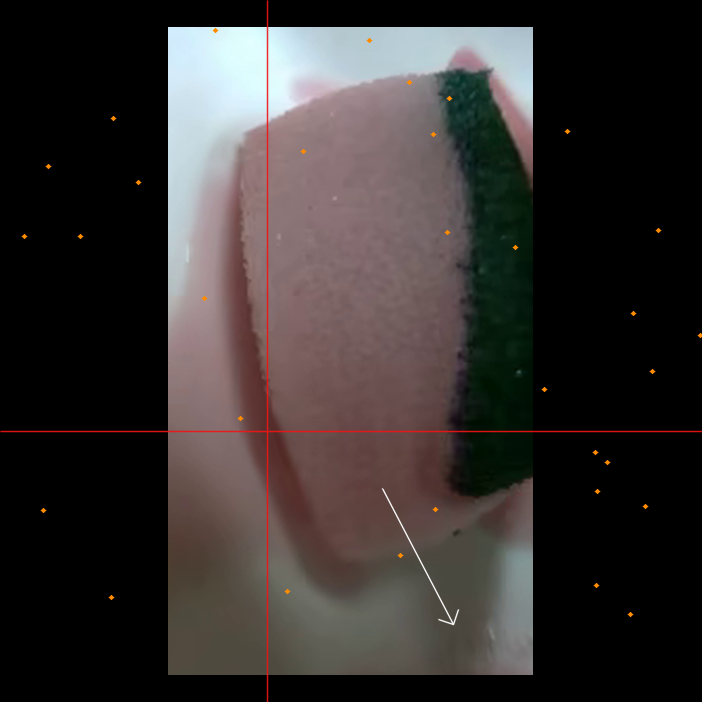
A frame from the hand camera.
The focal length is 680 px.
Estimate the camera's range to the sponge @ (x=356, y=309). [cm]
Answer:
7.1 cm
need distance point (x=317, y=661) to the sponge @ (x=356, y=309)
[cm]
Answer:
3.8 cm
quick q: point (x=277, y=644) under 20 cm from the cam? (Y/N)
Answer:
Y
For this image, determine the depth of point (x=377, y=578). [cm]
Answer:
8.0 cm
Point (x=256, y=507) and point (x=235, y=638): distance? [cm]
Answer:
1.4 cm
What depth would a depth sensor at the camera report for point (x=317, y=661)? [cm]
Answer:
7.3 cm
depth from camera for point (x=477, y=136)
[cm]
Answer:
7.5 cm
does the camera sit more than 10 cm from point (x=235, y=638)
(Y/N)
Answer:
N
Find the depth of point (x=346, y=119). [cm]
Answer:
8.1 cm
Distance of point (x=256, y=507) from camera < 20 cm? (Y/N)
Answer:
Y
